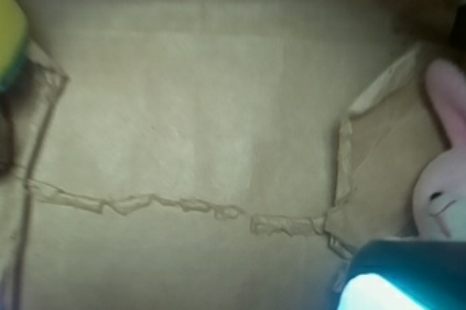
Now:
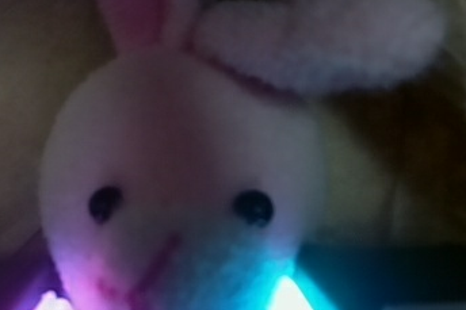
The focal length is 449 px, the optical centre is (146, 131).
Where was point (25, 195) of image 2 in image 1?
[410, 202]
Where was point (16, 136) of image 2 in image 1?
[407, 178]
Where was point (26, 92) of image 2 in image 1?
[410, 161]
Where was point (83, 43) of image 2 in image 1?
[431, 142]
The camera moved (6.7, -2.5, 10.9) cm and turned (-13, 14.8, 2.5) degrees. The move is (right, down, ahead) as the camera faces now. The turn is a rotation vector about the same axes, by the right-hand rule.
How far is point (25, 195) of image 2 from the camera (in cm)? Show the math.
Same point in image 1: (410, 202)
Lens distortion: too large to triangulate
Estimated depth ≈ 6.4 cm
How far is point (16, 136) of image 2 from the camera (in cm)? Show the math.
Same point in image 1: (407, 178)
Lens distortion: too large to triangulate
Estimated depth ≈ 6.3 cm
